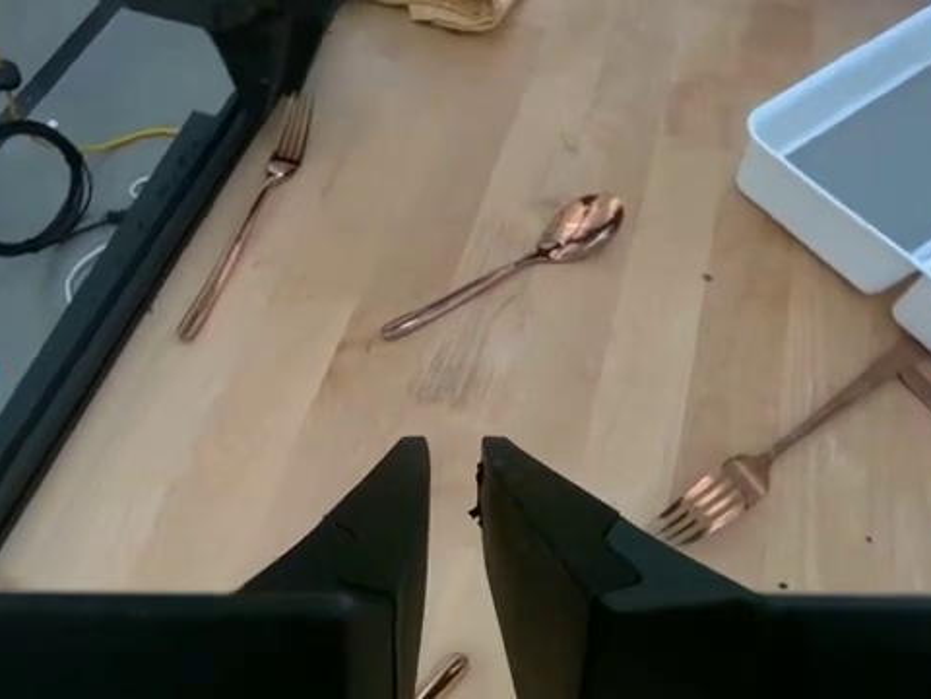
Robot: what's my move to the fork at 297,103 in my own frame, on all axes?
left by 8.5 cm, up by 7.1 cm and forward by 36.8 cm
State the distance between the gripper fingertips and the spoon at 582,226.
29.5 cm
